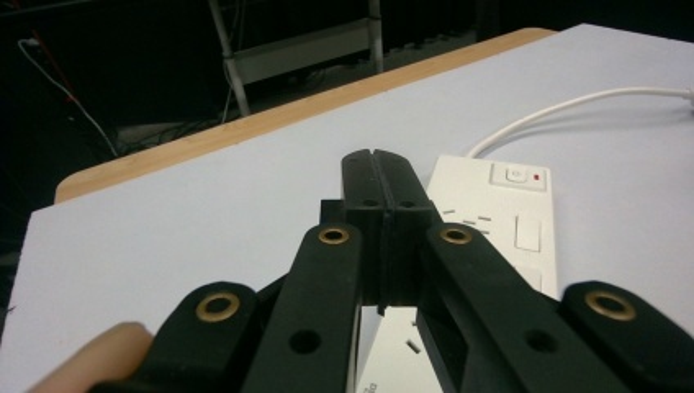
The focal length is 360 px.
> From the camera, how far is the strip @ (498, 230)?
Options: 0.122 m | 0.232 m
0.232 m
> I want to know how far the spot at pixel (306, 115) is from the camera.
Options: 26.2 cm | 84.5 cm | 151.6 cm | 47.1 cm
47.1 cm
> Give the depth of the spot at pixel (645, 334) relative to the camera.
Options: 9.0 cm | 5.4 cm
5.4 cm
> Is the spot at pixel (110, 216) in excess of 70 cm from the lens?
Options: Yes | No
No
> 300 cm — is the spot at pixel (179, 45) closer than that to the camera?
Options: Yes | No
Yes
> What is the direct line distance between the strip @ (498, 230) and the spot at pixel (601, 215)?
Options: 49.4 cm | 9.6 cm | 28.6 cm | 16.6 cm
9.6 cm
